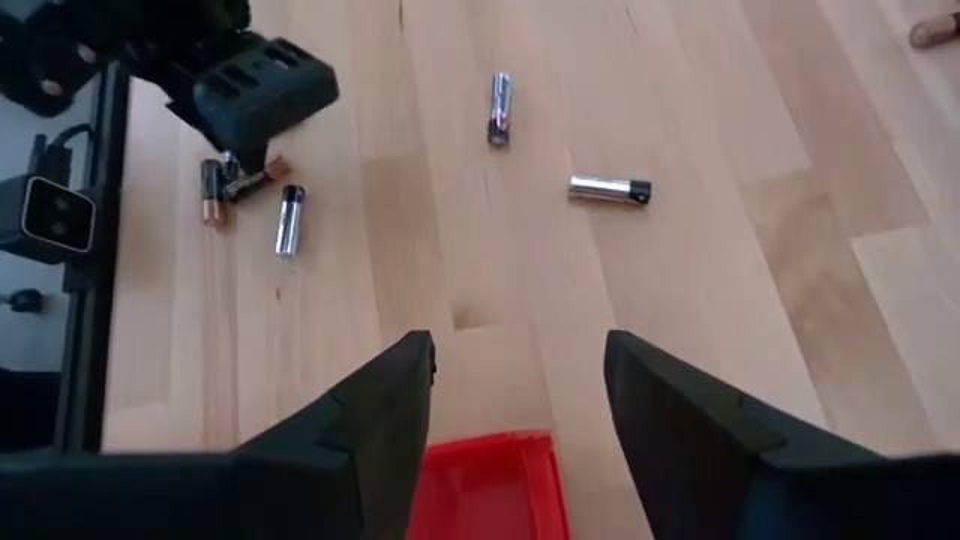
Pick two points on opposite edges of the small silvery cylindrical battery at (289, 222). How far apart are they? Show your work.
Real size ≈ 5.0 cm
Endpoints: (284, 257), (295, 185)
Size in the image = √((295 - 284)² + (257 - 185)²) = 73 px
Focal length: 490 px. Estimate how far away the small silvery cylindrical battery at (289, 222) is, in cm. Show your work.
Depth = focal length · real size / size in the image = 490 · 5.0 / 73 = 33.6 cm
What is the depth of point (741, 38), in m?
0.331
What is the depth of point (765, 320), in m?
0.275
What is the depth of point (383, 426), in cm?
6.3
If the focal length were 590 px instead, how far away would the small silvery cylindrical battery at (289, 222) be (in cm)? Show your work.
Depth = focal length · real size / size in the image = 590 · 5.0 / 73 = 40.4 cm
